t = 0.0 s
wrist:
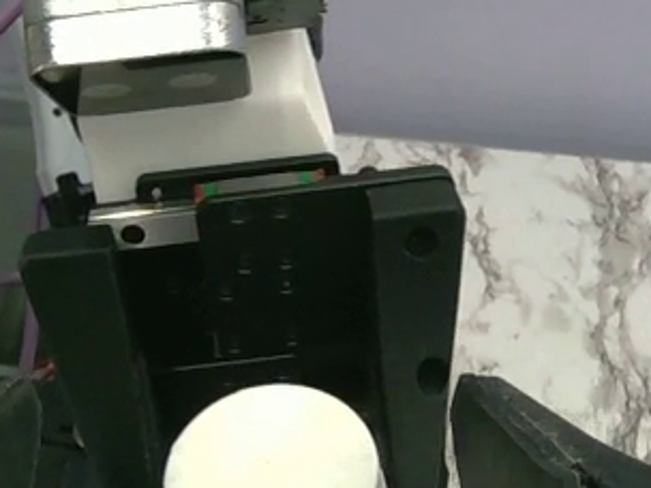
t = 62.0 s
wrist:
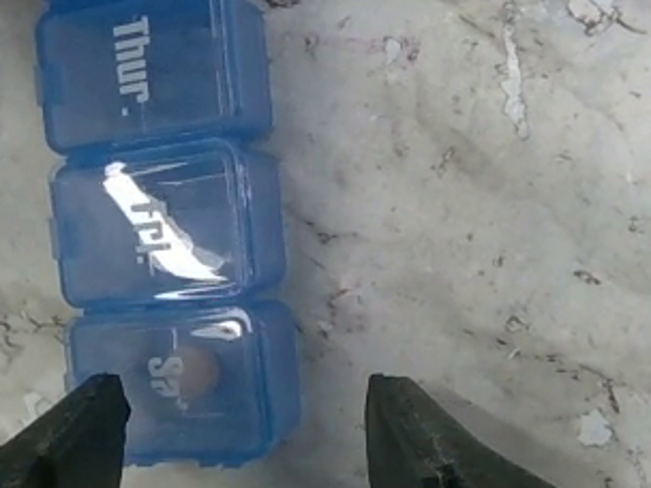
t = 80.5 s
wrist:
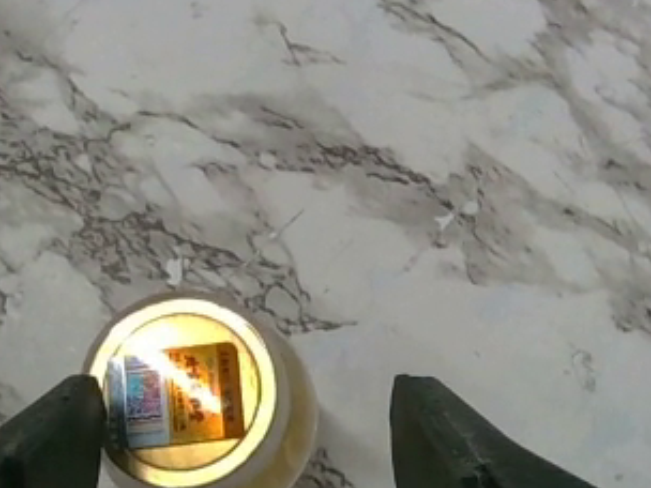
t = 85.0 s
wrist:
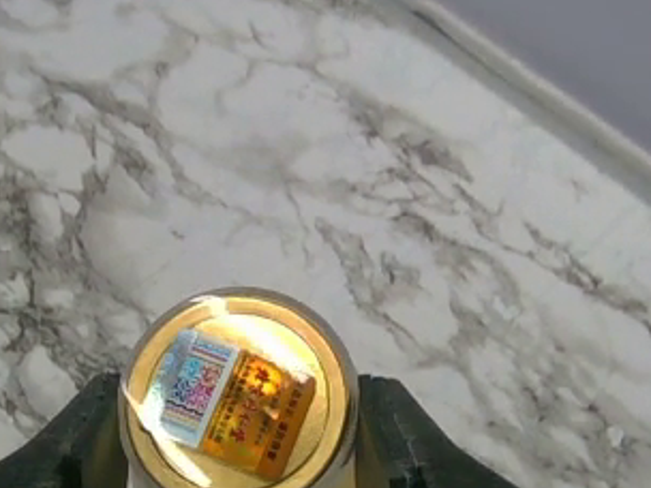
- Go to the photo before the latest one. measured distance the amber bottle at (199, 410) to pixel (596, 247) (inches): 6.2
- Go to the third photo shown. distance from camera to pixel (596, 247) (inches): 10.4
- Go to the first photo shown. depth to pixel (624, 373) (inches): 24.2
